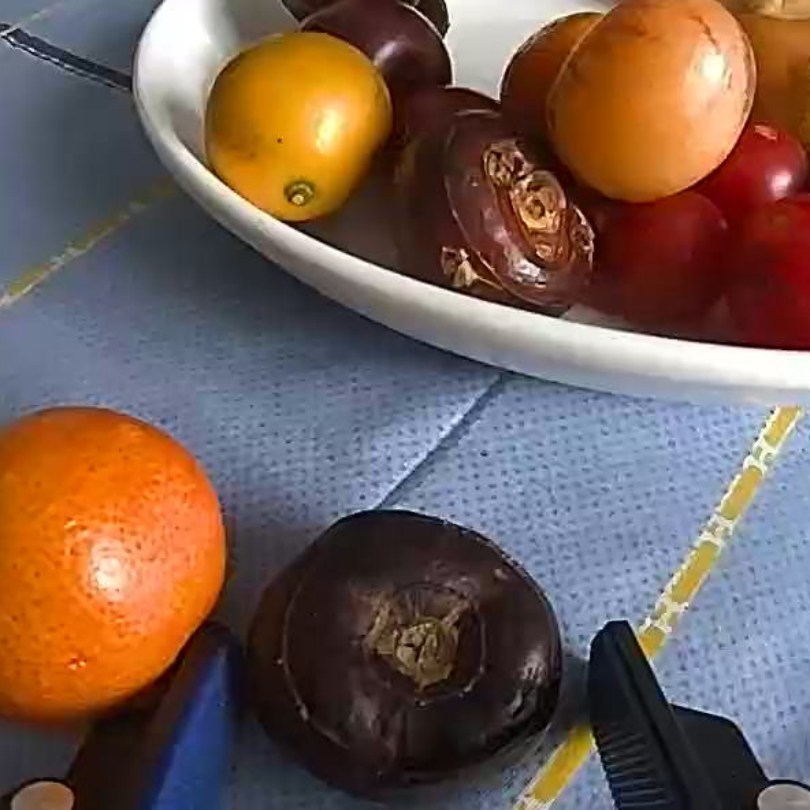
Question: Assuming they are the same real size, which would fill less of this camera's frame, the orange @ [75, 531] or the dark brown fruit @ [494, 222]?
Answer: the dark brown fruit

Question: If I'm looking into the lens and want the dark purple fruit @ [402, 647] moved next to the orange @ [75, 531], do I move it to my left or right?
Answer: right

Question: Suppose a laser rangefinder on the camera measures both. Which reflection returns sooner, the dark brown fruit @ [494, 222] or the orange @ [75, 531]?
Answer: the orange

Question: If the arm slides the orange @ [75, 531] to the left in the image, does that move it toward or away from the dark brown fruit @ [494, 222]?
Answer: away from

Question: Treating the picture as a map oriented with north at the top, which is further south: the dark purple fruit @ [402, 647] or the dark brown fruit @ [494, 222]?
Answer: the dark purple fruit

